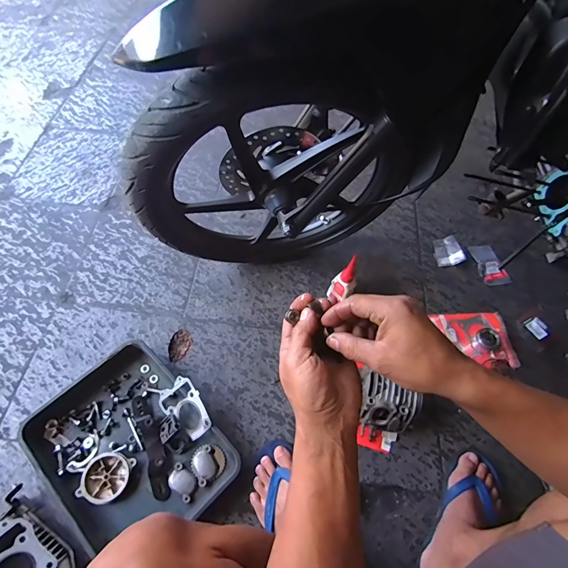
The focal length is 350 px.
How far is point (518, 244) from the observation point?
96.5cm

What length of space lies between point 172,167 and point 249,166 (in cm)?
12.9

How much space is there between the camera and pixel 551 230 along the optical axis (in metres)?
0.657

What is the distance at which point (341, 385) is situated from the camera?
0.352 metres

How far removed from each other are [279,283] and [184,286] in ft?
0.774

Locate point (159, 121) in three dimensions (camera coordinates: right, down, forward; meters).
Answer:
(-0.165, -0.216, 0.459)

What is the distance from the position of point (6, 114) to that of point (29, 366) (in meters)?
0.877

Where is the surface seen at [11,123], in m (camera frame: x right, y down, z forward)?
(-0.860, -0.508, 1.094)

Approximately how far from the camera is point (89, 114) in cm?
114.7

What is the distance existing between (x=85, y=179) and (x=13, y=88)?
0.528m

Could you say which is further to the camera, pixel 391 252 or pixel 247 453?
pixel 391 252

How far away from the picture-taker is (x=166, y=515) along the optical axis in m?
0.335

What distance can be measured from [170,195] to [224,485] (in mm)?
530

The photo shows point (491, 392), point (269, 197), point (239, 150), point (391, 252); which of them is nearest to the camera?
point (491, 392)

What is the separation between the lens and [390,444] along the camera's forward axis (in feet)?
2.342

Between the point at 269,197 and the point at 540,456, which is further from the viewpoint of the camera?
the point at 269,197

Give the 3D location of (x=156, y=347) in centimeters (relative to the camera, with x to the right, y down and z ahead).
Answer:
(-28.8, 14.4, 78.4)

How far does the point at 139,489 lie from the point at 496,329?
0.853 metres

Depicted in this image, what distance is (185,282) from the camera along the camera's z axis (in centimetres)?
86.9

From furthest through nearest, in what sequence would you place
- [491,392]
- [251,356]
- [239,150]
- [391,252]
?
[391,252] > [251,356] > [239,150] > [491,392]

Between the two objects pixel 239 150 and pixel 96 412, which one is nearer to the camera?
pixel 239 150

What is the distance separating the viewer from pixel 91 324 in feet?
2.629

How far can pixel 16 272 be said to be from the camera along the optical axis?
2.798 feet
